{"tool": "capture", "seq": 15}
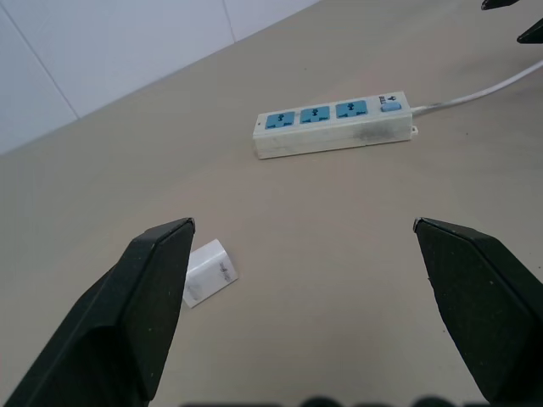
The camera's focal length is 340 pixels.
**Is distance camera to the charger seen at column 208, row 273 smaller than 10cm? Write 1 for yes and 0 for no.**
0

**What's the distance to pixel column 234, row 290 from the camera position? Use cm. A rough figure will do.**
I'd say 26cm.

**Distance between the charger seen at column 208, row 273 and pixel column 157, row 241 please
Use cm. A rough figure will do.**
It comes to 18cm.

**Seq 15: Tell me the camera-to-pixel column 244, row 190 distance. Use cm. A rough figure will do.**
35cm from the camera.

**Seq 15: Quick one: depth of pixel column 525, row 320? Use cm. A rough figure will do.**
I'd say 6cm.

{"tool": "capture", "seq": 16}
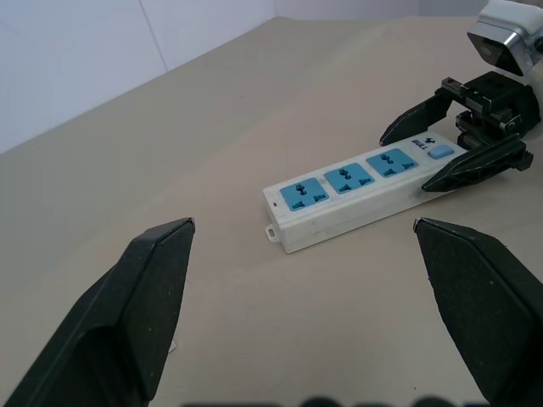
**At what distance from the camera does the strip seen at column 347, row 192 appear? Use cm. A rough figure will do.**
About 27cm.

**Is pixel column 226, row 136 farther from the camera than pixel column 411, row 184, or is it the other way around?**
The farther one is pixel column 226, row 136.

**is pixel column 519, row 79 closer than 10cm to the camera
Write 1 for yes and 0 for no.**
0

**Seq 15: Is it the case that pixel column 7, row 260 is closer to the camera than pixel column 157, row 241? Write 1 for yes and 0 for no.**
0

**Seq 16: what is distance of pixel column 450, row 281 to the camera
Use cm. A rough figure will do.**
Somewhere near 8cm.

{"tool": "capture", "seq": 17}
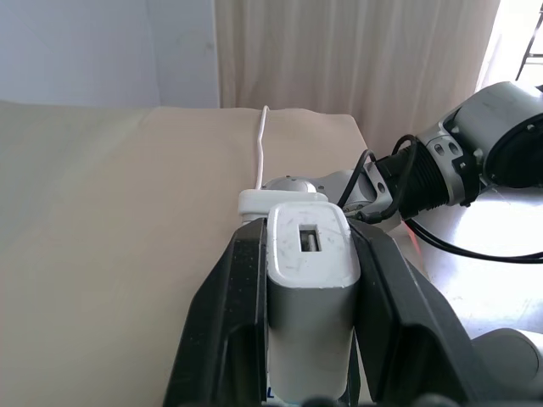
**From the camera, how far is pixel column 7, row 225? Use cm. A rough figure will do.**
Its depth is about 35cm.

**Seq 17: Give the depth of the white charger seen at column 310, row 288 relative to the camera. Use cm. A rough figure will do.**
7cm, roughly.

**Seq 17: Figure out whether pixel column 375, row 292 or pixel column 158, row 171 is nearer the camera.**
It's pixel column 375, row 292.

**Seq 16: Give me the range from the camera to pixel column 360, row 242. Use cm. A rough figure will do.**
It's about 26cm away.

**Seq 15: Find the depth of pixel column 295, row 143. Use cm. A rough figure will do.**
Close to 37cm.

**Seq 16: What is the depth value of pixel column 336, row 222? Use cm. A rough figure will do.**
27cm.

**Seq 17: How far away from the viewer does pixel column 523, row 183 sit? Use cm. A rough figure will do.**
Somewhere near 24cm.

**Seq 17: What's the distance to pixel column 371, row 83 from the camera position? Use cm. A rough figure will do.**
That's 136cm.

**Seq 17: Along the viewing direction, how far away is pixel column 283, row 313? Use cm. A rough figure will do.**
Maybe 7cm.

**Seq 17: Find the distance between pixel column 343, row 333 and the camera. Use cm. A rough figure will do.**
8cm from the camera.

